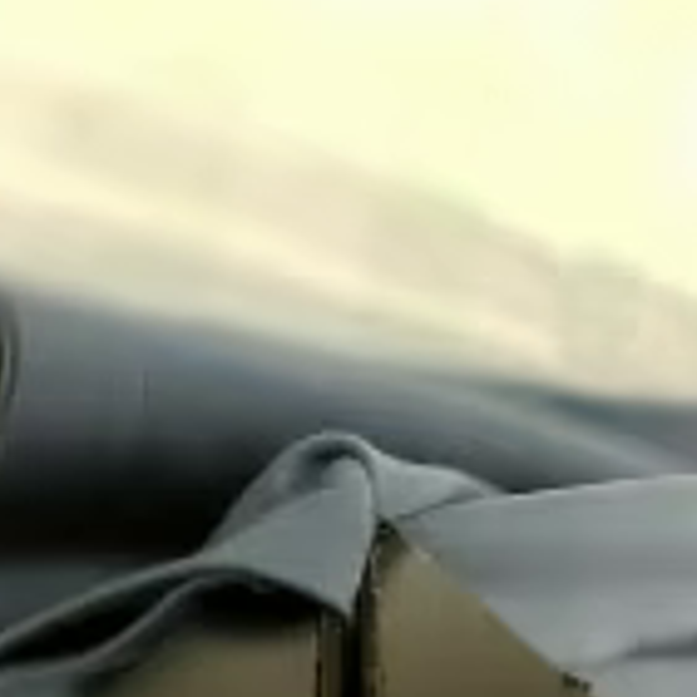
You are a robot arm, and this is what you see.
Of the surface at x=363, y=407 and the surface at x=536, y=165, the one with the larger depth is the surface at x=536, y=165.
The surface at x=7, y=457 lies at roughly 18.6 centimeters from the camera.
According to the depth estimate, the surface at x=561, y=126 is 28.8 centimeters from the camera.
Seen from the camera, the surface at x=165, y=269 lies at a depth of 20.7 centimeters.
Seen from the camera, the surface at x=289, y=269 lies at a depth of 22.8 centimeters.
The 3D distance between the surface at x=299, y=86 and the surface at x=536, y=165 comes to 7.8 centimeters.
